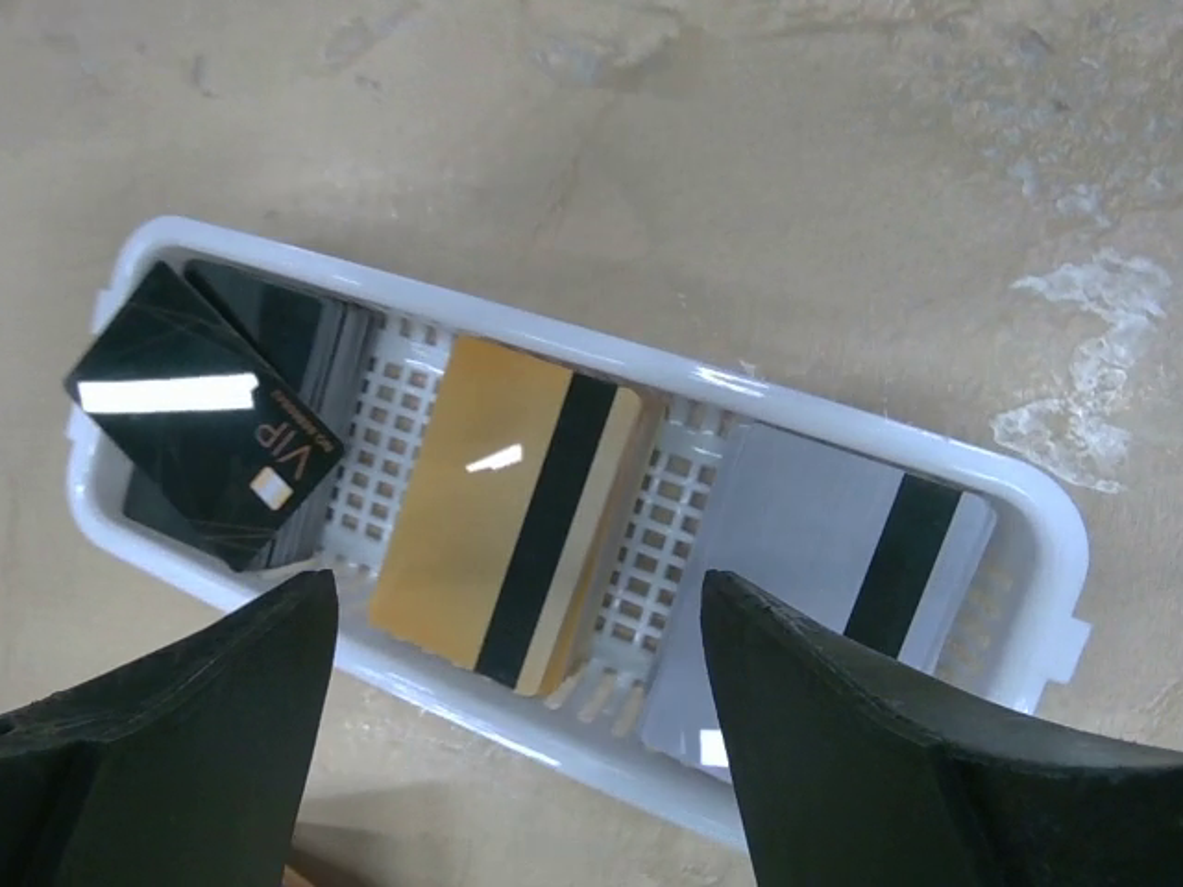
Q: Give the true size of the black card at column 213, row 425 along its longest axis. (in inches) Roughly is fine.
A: roughly 3 inches
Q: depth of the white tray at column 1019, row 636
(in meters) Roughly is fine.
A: roughly 0.17 meters
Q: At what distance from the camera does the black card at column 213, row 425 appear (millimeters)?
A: roughly 242 millimeters
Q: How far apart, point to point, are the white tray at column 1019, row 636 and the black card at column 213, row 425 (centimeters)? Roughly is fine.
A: roughly 22 centimeters
